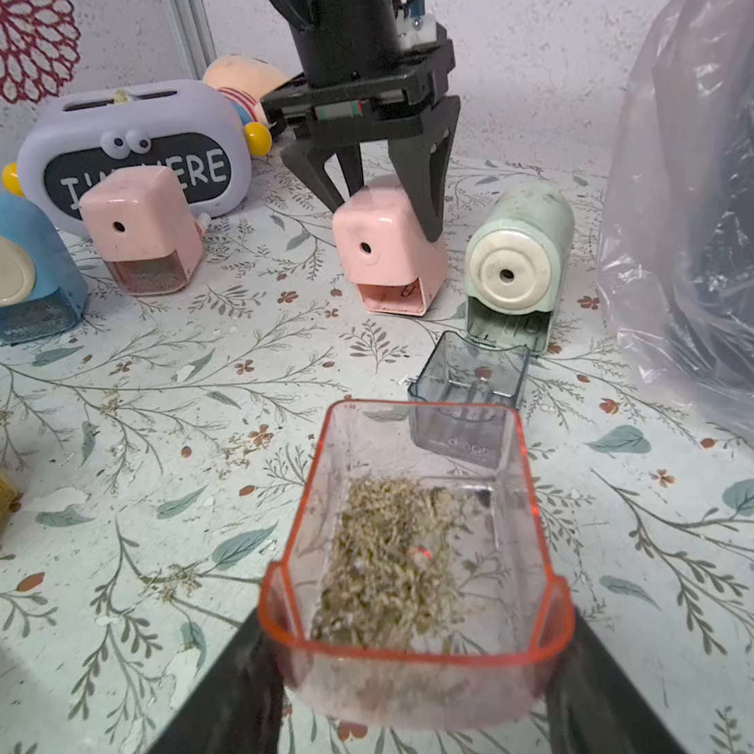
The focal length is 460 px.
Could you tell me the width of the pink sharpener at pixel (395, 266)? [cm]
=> approximately 6.0cm
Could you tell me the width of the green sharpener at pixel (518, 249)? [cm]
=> approximately 5.6cm
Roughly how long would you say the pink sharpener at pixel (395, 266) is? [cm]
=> approximately 8.8cm
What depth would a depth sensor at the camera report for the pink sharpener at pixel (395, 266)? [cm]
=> approximately 30.7cm
